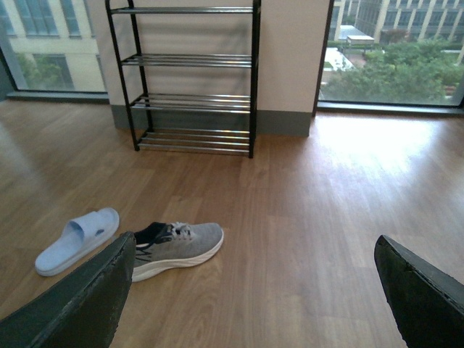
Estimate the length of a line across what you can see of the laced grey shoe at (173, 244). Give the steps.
True size ≈ 11.0 cm
Opposite edges: (168, 224), (180, 267)
Apparent size = sqrt((180 - 168)^2 + (267 - 224)^2) = 45 px
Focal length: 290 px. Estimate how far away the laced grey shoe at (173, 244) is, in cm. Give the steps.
Distance from the camera = focal length * true size / apparent size = 290 * 11.0 / 45 = 70.9 cm
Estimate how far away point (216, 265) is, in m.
0.72
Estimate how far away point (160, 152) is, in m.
1.24
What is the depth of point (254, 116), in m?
1.22
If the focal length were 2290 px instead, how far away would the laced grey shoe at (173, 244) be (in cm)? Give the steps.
Distance from the camera = focal length * true size / apparent size = 2290 * 11.0 / 45 = 559.8 cm
